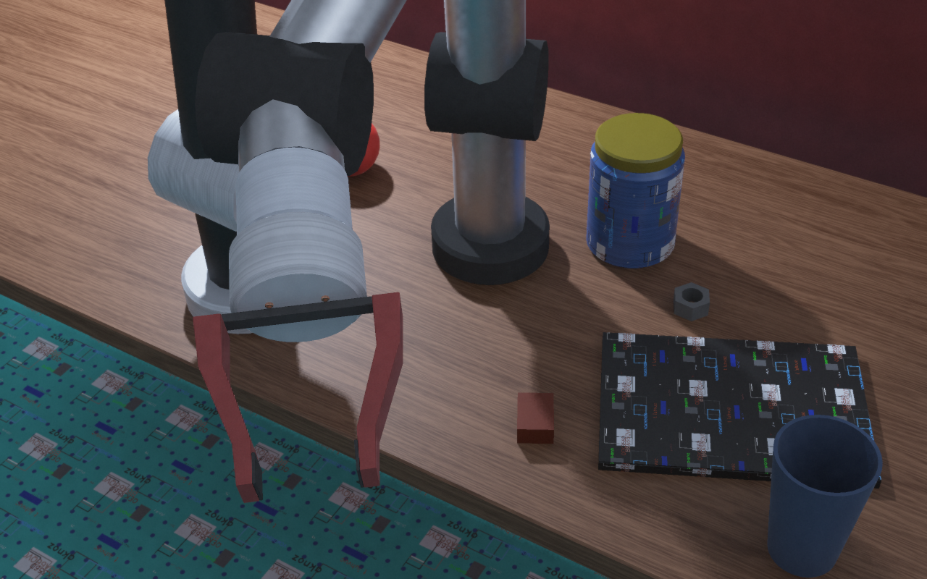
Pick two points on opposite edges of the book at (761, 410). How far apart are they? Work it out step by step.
Actual span ≈ 22.8 cm
Edge pixels: (600, 402), (868, 416)
Span in the image = √((868 − 600)² + (416 − 402)²) = 268 px
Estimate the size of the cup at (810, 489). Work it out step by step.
Actual span ≈ 12.5 cm
Edge pixels: (774, 561), (845, 420)
Span in the image = √((845 − 774)² + (561 − 420)²) = 158 px
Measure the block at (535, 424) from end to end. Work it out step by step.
Actual span ≈ 4.5 cm
Edge pixels: (535, 393), (535, 443)
Span in the image = 443 − 393 = 50 px
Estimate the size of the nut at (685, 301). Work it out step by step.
Actual span ≈ 3.3 cm
Edge pixels: (673, 301), (709, 301)
Span in the image = 709 − 673 = 36 px
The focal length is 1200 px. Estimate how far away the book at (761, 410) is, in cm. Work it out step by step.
Distance = focal length × actual span ÷ span in the image = 1200 × 22.8 ÷ 268 = 102.1 cm
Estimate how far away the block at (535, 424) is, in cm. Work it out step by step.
Distance = focal length × actual span ÷ span in the image = 1200 × 4.5 ÷ 50 = 108.0 cm
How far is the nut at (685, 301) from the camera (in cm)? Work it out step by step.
Distance = focal length × actual span ÷ span in the image = 1200 × 3.3 ÷ 36 = 110.0 cm
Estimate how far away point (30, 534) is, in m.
2.081
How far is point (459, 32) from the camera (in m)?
1.016
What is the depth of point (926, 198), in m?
1.259
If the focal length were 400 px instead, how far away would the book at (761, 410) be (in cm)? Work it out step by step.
Distance = focal length × actual span ÷ span in the image = 400 × 22.8 ÷ 268 = 34.0 cm
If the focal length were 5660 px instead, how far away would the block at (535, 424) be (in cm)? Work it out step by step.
Distance = focal length × actual span ÷ span in the image = 5660 × 4.5 ÷ 50 = 509.4 cm
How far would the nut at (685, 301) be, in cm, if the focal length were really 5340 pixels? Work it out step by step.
Distance = focal length × actual span ÷ span in the image = 5340 × 3.3 ÷ 36 = 489.5 cm
